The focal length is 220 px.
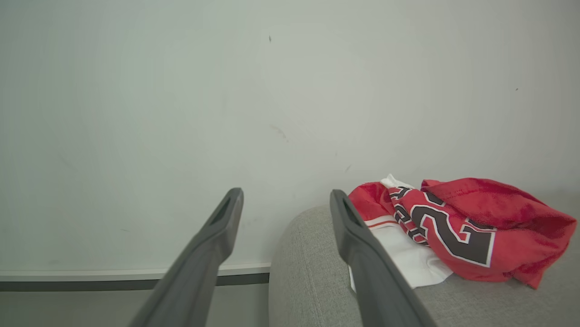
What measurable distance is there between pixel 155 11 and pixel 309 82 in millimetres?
275

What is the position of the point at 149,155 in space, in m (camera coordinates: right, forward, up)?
(-0.276, 0.436, 0.049)

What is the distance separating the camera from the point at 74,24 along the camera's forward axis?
32.9 centimetres

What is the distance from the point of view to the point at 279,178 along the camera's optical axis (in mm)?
493

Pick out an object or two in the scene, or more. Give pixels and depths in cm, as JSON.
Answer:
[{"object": "seat", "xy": [313, 273], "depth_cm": 26.5}]

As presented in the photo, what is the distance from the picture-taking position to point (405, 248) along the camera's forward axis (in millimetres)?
243

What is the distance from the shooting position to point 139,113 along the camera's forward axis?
400mm

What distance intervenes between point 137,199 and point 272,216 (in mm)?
297

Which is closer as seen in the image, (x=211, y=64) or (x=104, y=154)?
(x=211, y=64)

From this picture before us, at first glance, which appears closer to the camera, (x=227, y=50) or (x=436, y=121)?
(x=227, y=50)

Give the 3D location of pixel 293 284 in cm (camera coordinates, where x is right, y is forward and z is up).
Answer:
(0.7, 27.4, -13.0)

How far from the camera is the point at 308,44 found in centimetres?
38.5

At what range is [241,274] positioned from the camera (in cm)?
59.0

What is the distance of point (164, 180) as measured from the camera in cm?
46.1

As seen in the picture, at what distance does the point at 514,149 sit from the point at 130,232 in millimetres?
966

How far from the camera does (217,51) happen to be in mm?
374

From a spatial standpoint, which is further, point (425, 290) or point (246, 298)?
point (246, 298)

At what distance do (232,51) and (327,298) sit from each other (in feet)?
1.312
